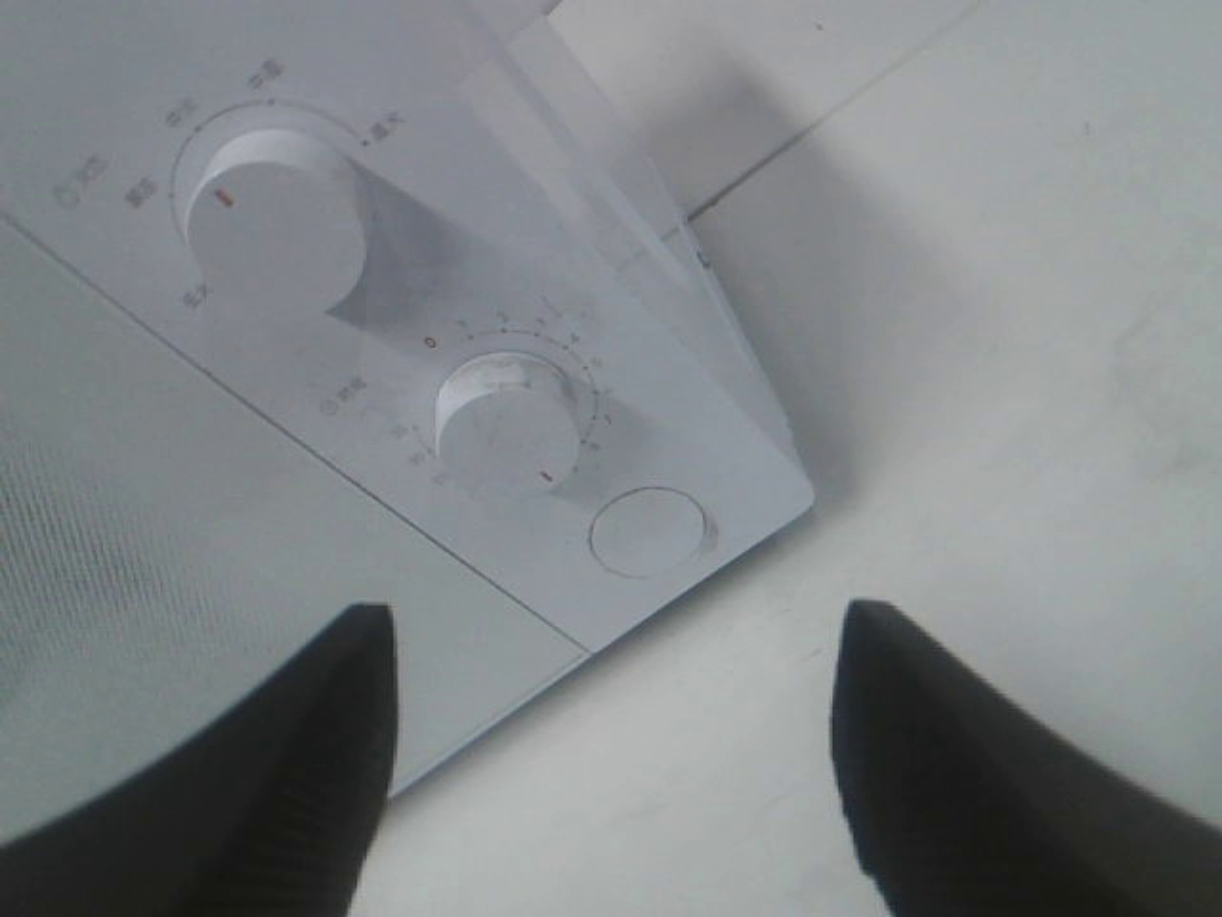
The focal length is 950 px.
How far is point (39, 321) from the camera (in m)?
0.224
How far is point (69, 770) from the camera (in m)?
0.309
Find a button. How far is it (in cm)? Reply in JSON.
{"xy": [646, 532], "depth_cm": 28.5}
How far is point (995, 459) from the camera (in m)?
0.278
